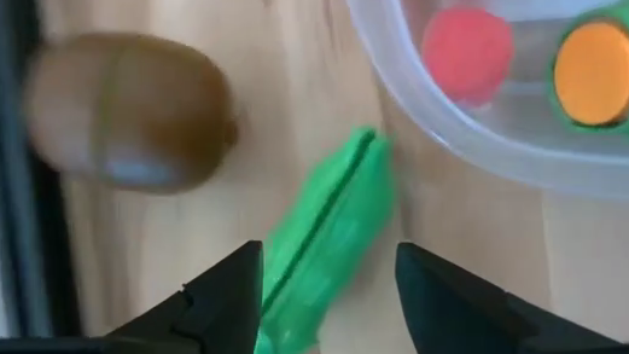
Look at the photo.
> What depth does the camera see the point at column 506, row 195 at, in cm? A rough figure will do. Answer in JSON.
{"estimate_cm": 15}
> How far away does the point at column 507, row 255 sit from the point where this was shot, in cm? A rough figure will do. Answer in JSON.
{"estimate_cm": 15}
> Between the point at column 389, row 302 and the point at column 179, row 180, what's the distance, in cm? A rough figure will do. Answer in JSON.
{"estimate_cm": 9}
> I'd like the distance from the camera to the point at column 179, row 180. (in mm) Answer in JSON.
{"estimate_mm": 124}
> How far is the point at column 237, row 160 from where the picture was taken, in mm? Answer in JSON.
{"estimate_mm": 153}
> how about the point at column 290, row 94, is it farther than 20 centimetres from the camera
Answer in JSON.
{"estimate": false}
